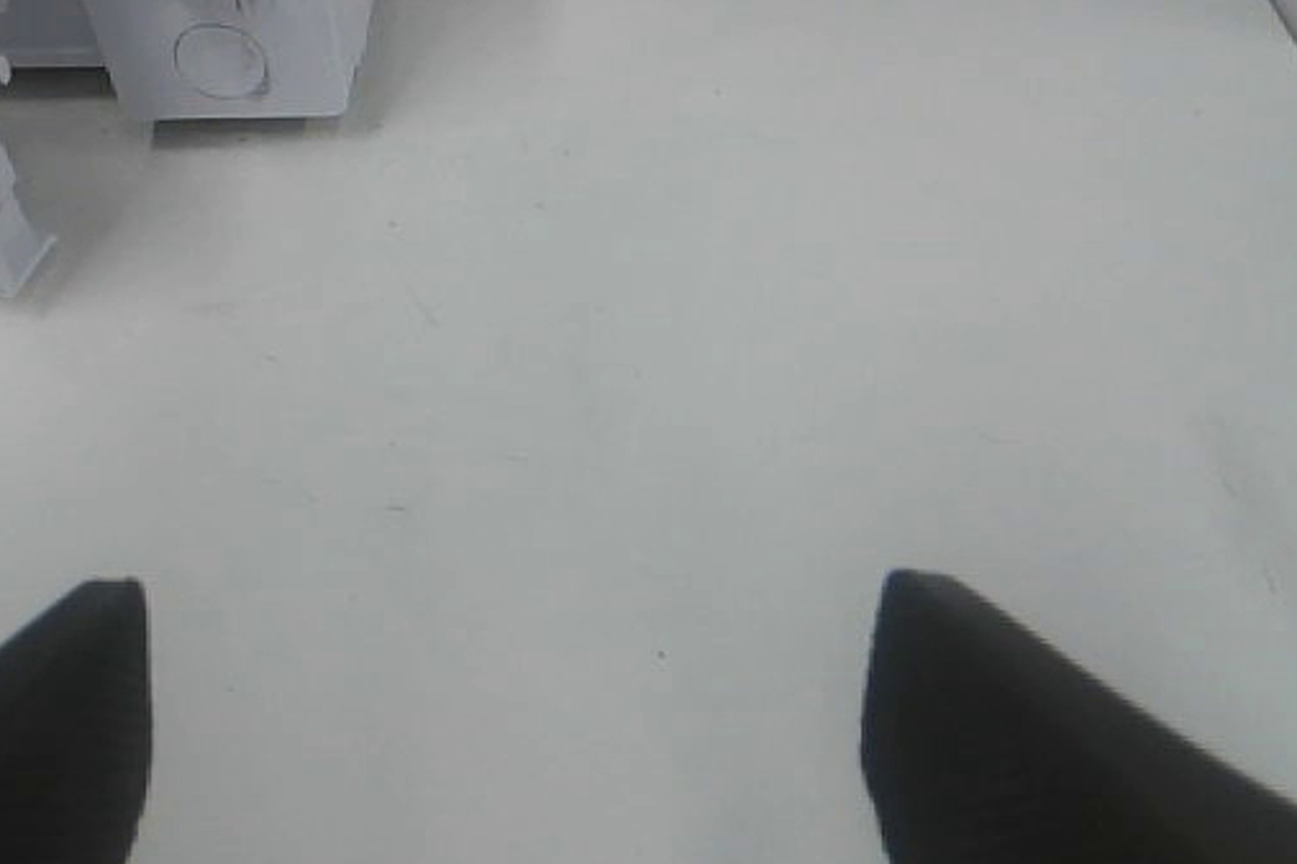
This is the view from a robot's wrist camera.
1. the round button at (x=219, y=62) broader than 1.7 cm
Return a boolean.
true
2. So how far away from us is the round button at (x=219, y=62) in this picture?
0.499 m
